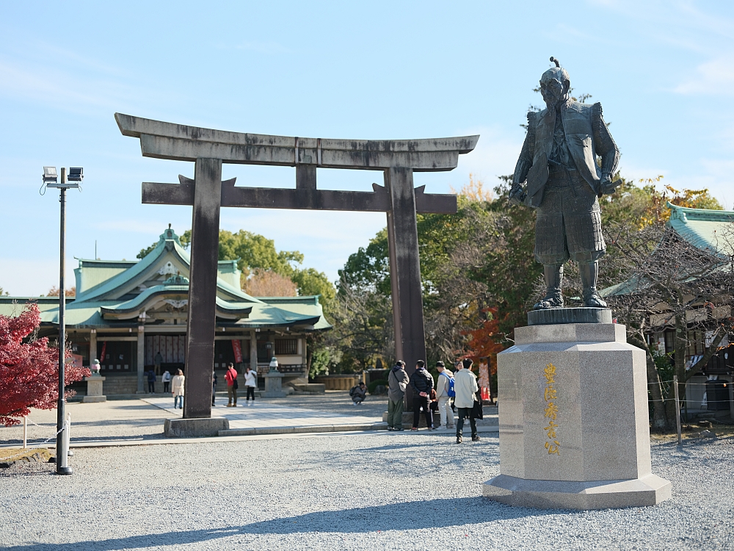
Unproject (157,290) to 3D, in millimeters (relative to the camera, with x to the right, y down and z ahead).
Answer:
(-9776, 702, 32469)

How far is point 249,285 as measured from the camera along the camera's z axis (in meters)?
55.2

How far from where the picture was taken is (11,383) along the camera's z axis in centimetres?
1095

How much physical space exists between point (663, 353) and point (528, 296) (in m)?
4.25

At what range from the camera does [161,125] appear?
1338cm

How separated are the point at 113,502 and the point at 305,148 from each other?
8969 millimetres

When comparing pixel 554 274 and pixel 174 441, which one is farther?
pixel 174 441

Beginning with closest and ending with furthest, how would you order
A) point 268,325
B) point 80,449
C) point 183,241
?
point 80,449
point 268,325
point 183,241

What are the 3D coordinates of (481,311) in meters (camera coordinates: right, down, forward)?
(4.09, 1.29, 24.80)

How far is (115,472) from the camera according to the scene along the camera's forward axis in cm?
938

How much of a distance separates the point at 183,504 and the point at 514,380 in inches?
138

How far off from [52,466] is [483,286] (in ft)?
52.9

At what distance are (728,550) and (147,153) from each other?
11633 millimetres

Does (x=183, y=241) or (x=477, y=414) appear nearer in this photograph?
(x=477, y=414)

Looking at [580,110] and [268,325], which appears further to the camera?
[268,325]

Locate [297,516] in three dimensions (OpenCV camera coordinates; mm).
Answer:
(-629, 2188, 6316)

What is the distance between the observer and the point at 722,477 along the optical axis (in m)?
7.97

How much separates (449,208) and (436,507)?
9.83 meters

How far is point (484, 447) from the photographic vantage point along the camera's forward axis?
11.1m

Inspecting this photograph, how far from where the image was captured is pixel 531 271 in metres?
19.9

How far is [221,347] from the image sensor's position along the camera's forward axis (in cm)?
3694

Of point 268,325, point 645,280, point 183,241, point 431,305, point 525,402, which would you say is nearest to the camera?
point 525,402

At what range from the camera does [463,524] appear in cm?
582
